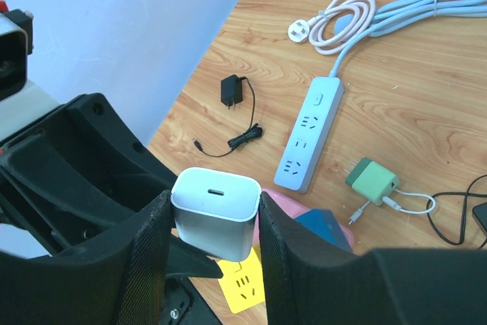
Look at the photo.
If you crop this photo a little at a time from the bottom edge, which of the black adapter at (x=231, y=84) or the green charger gets cut off first?
The green charger.
If you walked around to the far side and faced the camera, would the black adapter be on your right or left relative to the green charger?
Right.
Measured horizontally, which is nearer the right border of the photo: the black adapter or the green charger?
The green charger.
In a re-render with exponential distance fog, which would show weaker contrast, the green charger or the black adapter?
The black adapter.
After applying np.flipud to the image, which would appear higher, the green charger or the black adapter?
The green charger.
